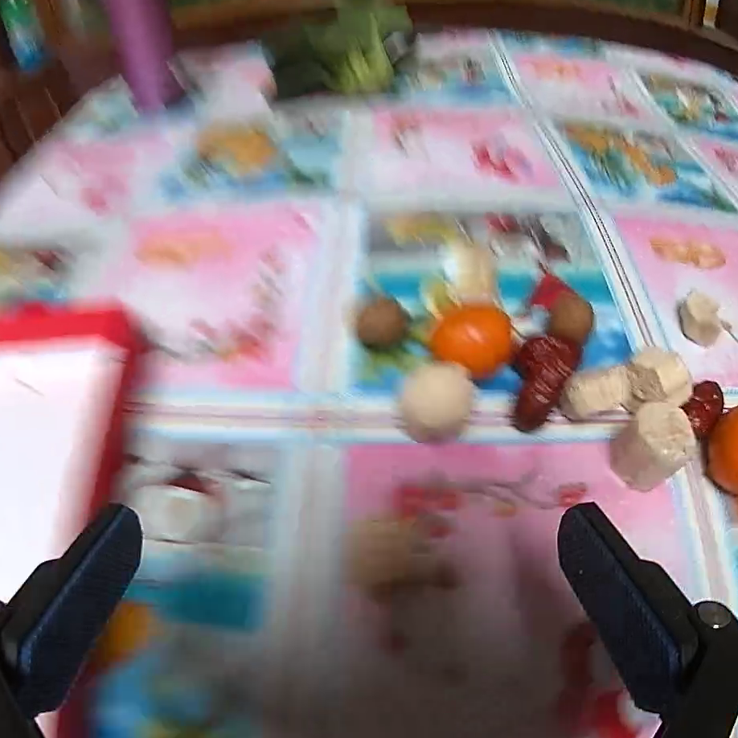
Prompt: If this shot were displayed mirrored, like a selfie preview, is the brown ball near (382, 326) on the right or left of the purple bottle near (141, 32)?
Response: left

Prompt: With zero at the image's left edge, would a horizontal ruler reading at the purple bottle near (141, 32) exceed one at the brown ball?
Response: no

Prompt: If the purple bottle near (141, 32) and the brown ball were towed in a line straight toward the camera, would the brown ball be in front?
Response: yes

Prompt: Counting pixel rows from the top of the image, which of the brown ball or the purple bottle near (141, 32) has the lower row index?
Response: the purple bottle

